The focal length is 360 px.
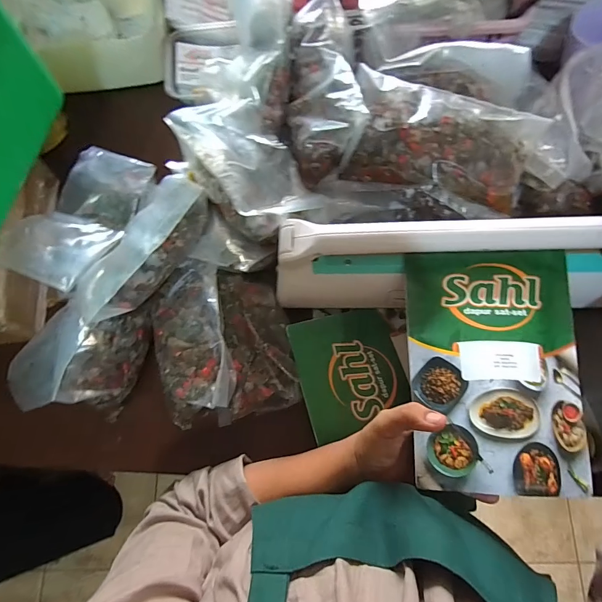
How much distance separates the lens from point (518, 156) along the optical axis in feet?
1.164

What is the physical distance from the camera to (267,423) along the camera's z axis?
1.619 feet

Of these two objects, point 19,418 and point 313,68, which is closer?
point 313,68

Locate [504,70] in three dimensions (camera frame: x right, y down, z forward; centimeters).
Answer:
(19.7, -21.8, 35.1)

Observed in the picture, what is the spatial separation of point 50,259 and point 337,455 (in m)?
0.372

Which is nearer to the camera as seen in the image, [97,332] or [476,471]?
[476,471]

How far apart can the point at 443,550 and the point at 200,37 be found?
70.0 centimetres

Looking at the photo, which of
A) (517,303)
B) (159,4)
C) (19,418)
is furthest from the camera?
(19,418)

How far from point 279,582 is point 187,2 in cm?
71.4

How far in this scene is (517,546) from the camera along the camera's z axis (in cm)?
90.2

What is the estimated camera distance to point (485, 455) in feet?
0.883

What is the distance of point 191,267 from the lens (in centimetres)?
42.7

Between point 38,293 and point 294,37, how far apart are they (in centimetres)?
42.6

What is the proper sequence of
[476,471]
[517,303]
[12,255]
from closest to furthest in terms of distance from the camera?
[476,471], [517,303], [12,255]

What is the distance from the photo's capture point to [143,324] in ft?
1.380

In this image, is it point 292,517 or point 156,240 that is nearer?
point 292,517

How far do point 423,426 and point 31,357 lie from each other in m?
0.385

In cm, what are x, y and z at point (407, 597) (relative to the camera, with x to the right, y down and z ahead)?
(6.7, 18.5, 20.5)

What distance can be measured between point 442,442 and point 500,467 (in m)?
0.047

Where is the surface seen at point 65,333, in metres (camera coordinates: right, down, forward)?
(-0.240, 0.036, 0.392)

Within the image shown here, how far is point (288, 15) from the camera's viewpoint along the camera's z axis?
0.420 meters

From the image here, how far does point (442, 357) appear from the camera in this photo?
315mm

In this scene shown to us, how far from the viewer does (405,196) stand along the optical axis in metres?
0.411
